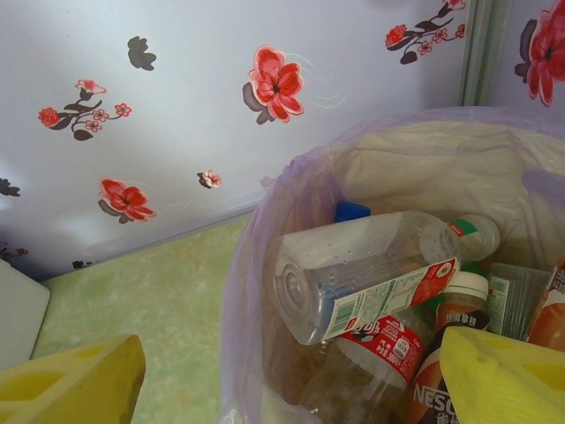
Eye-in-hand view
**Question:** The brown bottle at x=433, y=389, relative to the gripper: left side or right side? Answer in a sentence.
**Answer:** With respect to the fingers, the brown bottle at x=433, y=389 is located on the right.

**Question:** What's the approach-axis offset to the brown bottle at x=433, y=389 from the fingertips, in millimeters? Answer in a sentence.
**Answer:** The remaining forward travel before the fingers are even with the brown bottle at x=433, y=389 is 90 mm.

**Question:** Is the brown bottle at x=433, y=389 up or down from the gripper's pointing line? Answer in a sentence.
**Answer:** In the gripper frame, the vertical direction toward the brown bottle at x=433, y=389 is down.

